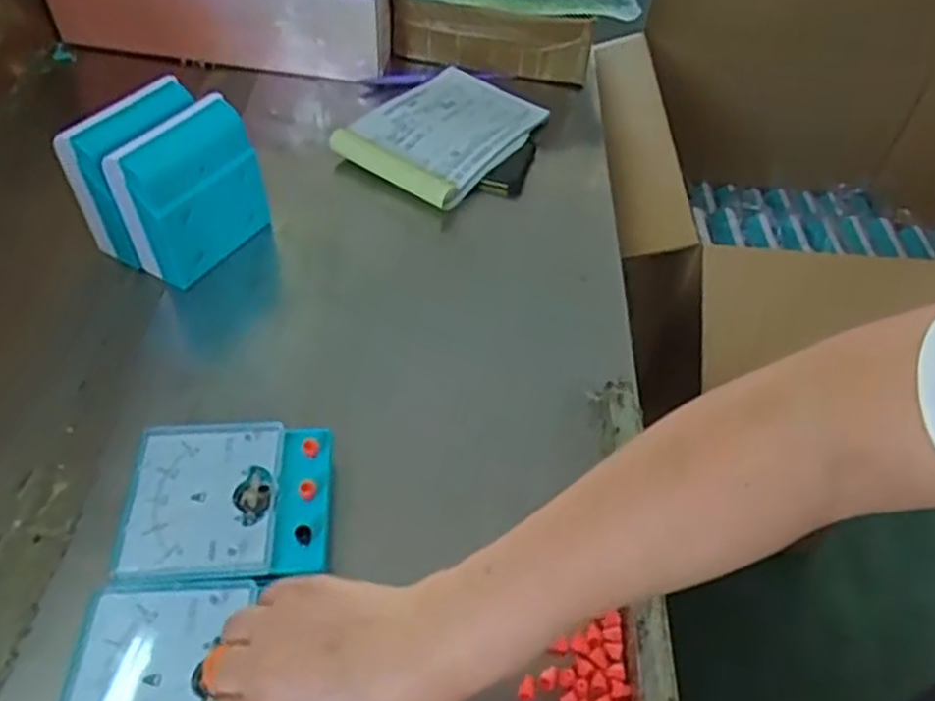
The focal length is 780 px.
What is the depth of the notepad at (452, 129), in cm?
78.9
